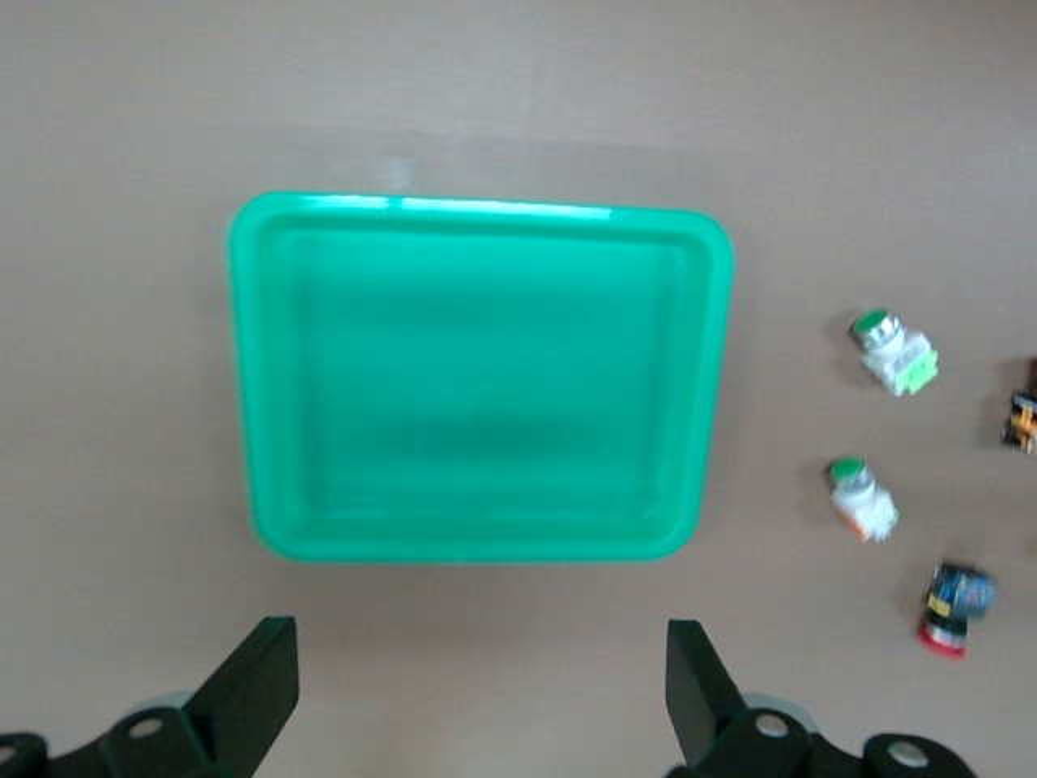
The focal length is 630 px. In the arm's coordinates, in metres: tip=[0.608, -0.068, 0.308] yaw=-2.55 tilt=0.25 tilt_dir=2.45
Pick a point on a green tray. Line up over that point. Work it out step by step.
Green tray: at (480, 376)
Going straight down, the gripper lands at: (476, 345)
Error right in the picture ≈ 0.001 m
Error up in the picture ≈ -0.024 m
Picture right, in the arm's axes = (cos(yaw), sin(yaw)) = (cos(-2.55), sin(-2.55)) = (-0.830, -0.558)
Picture up, in the arm's axes = (-sin(yaw), cos(yaw)) = (0.558, -0.830)
Move = error right × picture right + error up × picture up = 0.001 × (-0.830, -0.558) + (-0.024) × (0.558, -0.830) = (-0.014, 0.019) m
New position = tip + move = (0.608, -0.068) + (-0.014, 0.019) = (0.594, -0.049) m
Length of the move = √((-0.014)² + 0.019²) = 0.024 m
Lined up before moving (within 0.02 m)? 0.024 ≥ 0.02, so no
